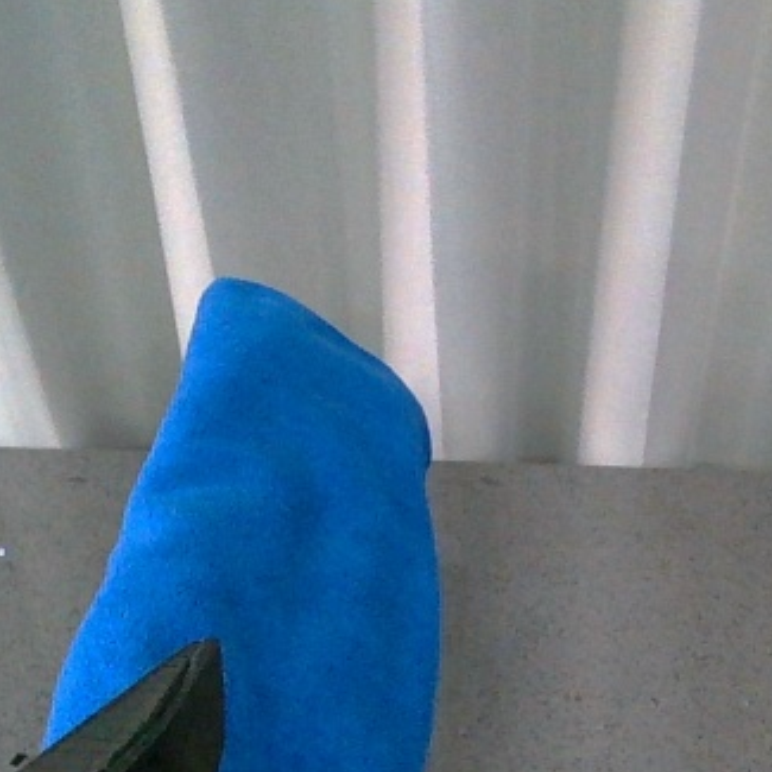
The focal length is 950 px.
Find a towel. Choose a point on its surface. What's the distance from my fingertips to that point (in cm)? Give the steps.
Where the fingertips would meet: pixel (600, 682), depth ≈ 10.2 cm
Towel: pixel (269, 614), depth ≈ 31.2 cm
Ahead = object depth − fingertip depth = 31.2 − 10.2 = 21.0 cm
Right of the fingertips ≈ -9.0 cm
Down from the fingertips ≈ 2.2 cm
Distance = √(ahead² + right² + down²) = √(21.0² + (-9.0)² + 2.2²) = 23.0 cm
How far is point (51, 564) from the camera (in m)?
0.568
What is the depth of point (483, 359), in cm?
66.2
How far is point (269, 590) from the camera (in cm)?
31.8
